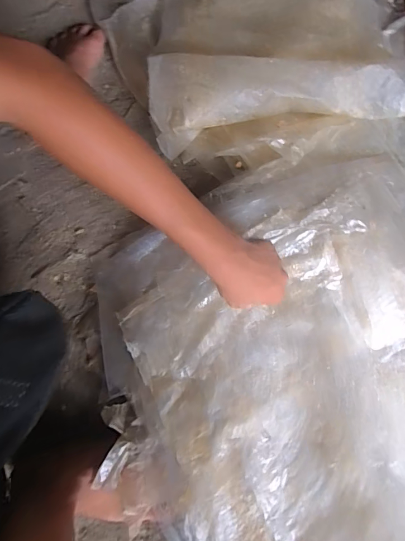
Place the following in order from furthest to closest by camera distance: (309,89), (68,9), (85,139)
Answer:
(68,9)
(309,89)
(85,139)

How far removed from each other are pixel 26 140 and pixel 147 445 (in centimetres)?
46.2

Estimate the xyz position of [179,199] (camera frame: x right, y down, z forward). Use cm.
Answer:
(-1.9, -6.4, 33.3)

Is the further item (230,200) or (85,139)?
(230,200)

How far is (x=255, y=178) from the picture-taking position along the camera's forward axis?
0.50 metres

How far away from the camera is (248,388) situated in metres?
0.46

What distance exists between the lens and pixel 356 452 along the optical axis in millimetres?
437

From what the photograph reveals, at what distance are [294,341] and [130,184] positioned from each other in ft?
0.92

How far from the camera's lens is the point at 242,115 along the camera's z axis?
50.6 centimetres

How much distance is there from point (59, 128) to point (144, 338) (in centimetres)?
26.6

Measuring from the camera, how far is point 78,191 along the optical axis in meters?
0.56

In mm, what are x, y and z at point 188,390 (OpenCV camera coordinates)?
(-12, 130, 459)

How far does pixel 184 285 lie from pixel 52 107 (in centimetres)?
26.5

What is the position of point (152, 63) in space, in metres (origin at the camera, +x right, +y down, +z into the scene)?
(-0.068, -0.286, 0.498)

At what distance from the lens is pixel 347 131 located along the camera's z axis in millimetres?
513

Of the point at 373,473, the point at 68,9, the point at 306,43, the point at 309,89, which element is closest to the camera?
the point at 373,473

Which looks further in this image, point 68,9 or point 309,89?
point 68,9

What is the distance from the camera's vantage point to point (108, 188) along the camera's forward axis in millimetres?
313

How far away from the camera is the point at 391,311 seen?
0.47 m

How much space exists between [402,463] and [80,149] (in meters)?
0.46

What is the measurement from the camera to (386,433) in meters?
0.43

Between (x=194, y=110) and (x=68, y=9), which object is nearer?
(x=194, y=110)

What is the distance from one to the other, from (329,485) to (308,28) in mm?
640
